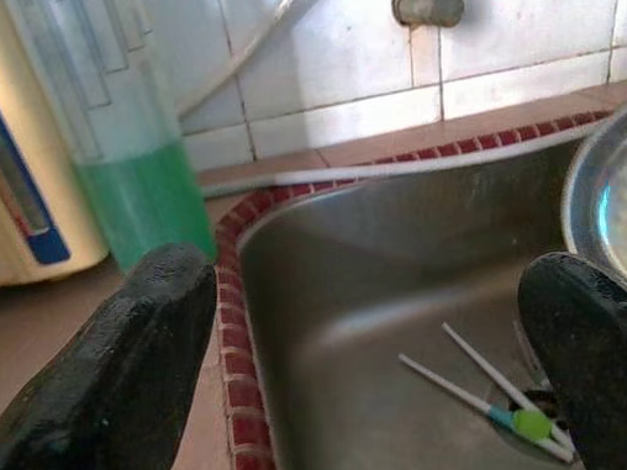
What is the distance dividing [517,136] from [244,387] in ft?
1.111

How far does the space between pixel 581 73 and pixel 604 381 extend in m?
0.533

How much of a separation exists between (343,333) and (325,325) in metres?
0.021

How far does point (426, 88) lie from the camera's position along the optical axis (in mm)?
482

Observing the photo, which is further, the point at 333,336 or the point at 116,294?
the point at 333,336

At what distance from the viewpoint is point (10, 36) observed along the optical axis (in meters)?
0.240

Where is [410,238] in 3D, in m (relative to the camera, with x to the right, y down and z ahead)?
(0.086, 0.004, 0.447)

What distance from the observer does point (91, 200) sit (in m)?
0.279

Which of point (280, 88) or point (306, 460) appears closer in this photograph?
point (306, 460)

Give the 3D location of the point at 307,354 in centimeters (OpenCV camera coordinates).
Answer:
(-0.5, 10.2, 42.3)

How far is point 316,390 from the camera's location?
1.329ft

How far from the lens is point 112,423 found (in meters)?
0.062

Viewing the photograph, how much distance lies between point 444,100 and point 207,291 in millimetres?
445

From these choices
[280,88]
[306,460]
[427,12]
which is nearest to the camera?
[306,460]

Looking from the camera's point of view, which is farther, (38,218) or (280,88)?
(280,88)

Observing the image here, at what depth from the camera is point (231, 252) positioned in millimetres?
340

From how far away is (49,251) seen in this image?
285 mm

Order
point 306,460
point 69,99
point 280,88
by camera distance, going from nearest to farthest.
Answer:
point 69,99
point 306,460
point 280,88

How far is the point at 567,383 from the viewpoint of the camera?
3.29 inches

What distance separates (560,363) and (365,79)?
415 millimetres

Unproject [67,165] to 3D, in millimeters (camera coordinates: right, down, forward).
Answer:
(-131, -37, 271)

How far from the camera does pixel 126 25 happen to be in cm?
24.7

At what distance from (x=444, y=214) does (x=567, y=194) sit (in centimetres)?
13.0
